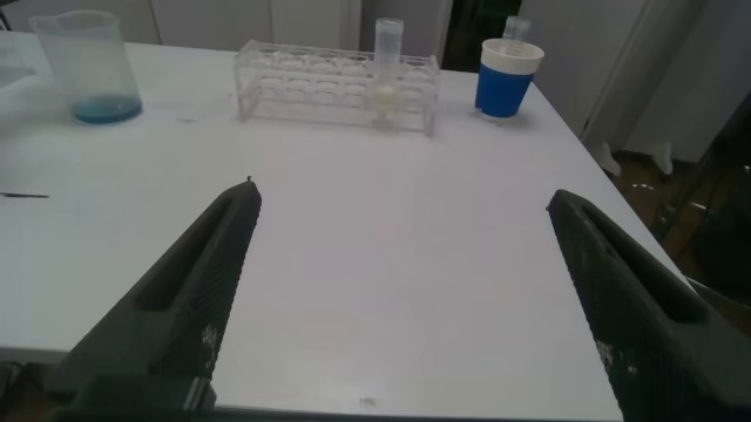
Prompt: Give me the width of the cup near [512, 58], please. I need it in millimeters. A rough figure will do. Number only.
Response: 62

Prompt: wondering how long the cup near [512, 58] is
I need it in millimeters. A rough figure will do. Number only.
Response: 98

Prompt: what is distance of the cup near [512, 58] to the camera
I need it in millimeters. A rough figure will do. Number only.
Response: 454

